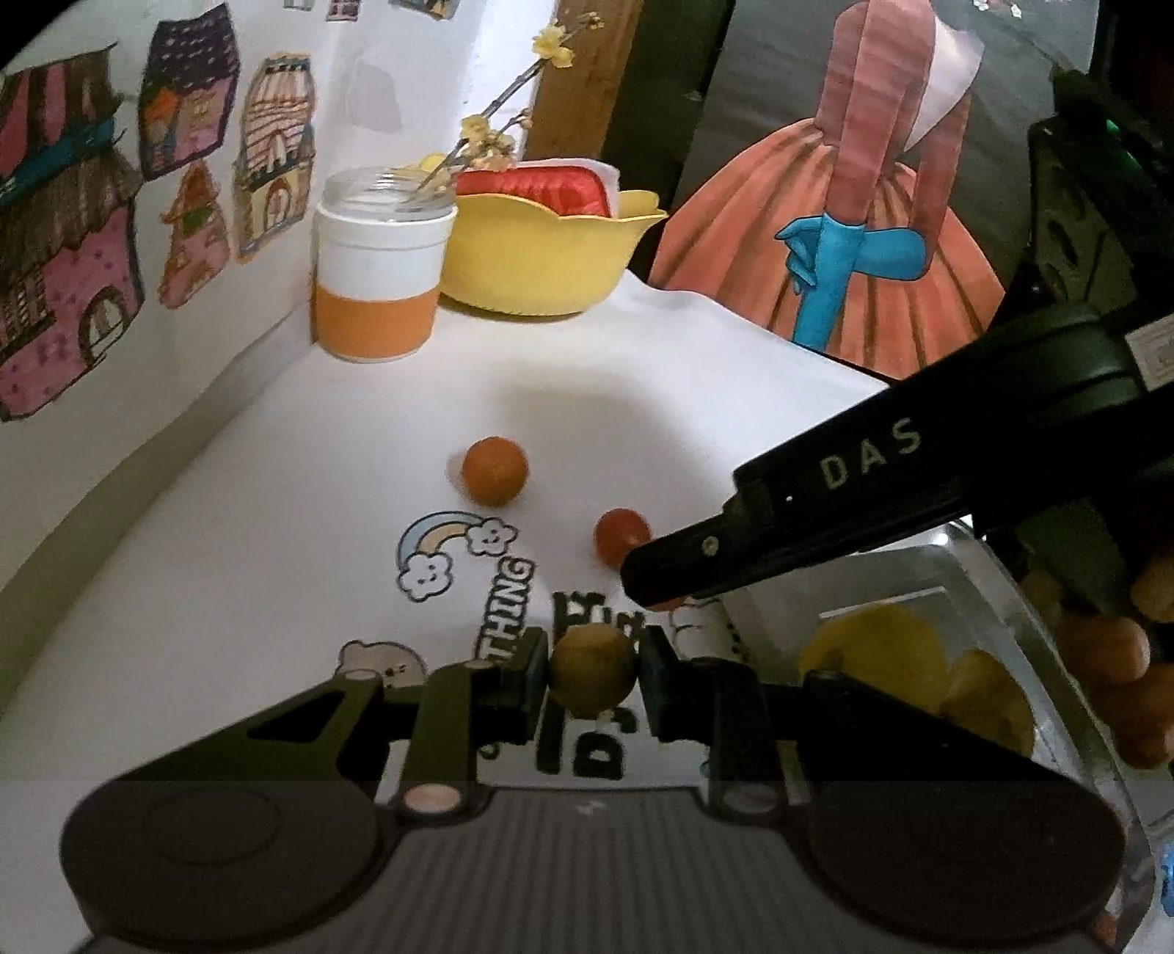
Query: Looking through the camera, which side of the smaller yellow-orange fruit located at (495, 468) does the large yellow fruit located at (882, 647) not sit on, left or right?
Result: Left.
Query: Would a left-to-right scan of this photo reach the large yellow fruit located at (882, 647) before the smaller yellow-orange fruit located at (495, 468)?
Result: No.
